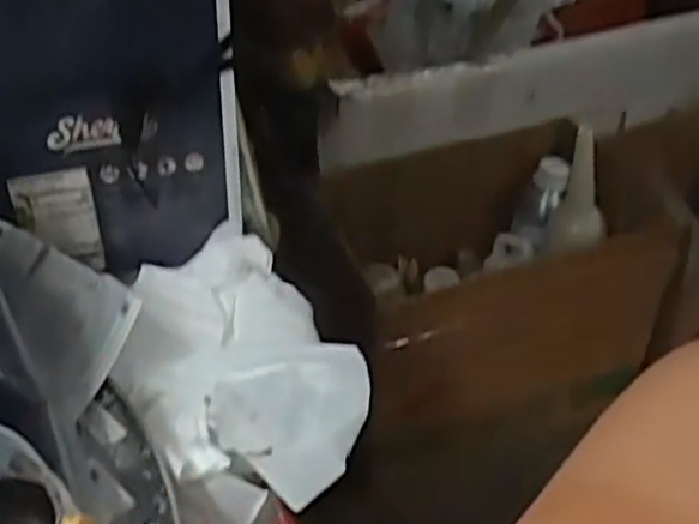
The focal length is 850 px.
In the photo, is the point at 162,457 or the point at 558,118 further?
the point at 558,118

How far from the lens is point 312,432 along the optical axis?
0.455 meters

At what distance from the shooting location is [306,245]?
1.038m

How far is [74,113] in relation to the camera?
47.4 cm

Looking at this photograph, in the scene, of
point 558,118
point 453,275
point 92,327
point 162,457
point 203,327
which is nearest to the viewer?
point 162,457

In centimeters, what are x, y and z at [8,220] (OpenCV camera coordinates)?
(-20.3, -2.5, 50.1)

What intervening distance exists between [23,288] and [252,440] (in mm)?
161

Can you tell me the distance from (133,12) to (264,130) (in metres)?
0.785

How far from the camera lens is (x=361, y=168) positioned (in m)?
1.264

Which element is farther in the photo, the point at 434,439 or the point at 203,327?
the point at 434,439

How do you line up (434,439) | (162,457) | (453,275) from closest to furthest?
(162,457), (434,439), (453,275)

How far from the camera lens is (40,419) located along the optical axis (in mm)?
381

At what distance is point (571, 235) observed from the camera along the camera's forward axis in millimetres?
1294

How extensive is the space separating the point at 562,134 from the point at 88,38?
1112 mm

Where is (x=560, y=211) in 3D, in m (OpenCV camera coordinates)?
(0.326, -0.078, 1.313)

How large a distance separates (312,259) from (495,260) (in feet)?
1.187

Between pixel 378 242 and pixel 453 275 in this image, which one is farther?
pixel 378 242

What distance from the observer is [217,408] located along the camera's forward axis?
457 mm

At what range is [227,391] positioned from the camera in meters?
0.466

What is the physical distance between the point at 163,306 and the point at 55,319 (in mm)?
69

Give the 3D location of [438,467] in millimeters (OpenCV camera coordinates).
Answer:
(121, 280, 1151)

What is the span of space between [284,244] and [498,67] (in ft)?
1.478

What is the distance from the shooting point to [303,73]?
1146mm
